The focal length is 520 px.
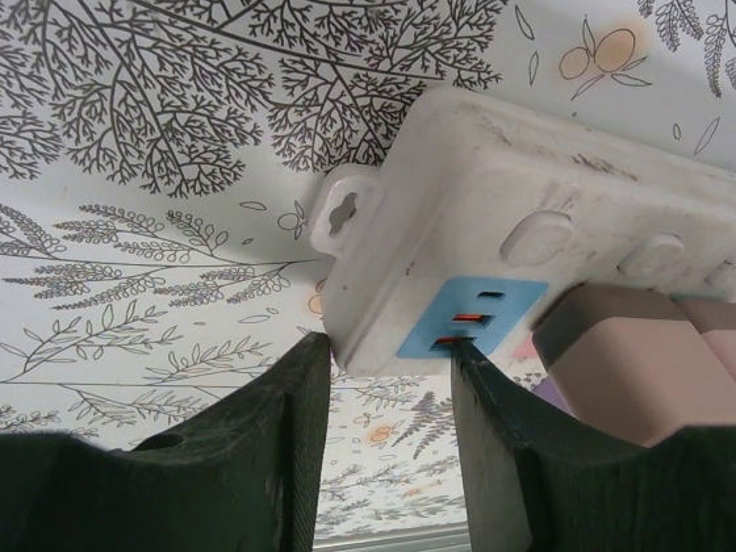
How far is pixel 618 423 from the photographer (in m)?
0.120

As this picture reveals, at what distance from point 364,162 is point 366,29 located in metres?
0.033

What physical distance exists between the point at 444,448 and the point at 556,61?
0.217 m

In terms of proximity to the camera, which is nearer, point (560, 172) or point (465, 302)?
point (560, 172)

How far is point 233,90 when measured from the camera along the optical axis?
109 millimetres

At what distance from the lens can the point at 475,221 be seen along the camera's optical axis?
0.358 feet

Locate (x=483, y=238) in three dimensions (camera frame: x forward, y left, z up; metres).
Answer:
(0.114, -0.026, 0.008)

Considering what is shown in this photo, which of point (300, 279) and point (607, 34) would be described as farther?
point (300, 279)

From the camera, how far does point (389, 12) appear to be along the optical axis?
10.6cm

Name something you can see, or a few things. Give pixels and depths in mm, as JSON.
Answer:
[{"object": "blue outlet", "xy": [475, 317], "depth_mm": 139}]

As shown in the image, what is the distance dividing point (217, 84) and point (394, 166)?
0.042 metres

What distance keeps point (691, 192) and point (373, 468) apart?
0.208 meters

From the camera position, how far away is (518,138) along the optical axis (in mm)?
107

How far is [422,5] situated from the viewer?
0.349 ft

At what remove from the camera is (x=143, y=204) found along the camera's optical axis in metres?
0.123

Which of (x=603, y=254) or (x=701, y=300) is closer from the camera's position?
(x=603, y=254)

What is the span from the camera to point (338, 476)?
0.270 meters

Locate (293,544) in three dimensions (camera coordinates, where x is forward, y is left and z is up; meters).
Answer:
(0.093, 0.014, -0.049)
